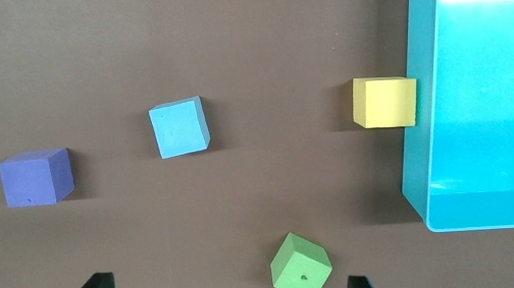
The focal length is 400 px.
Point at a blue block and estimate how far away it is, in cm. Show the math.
Pixel: (180, 124)
Edge pixels: (173, 102), (186, 153)
Apparent size = √((186 - 173)² + (153 - 102)²) = 53 px
Physical size ≈ 6.4 cm
Distance from the camera = focal length · physical size / apparent size = 400 · 6.4 / 53 = 48.3 cm
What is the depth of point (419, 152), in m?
0.49
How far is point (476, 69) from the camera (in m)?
0.54
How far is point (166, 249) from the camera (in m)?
0.58
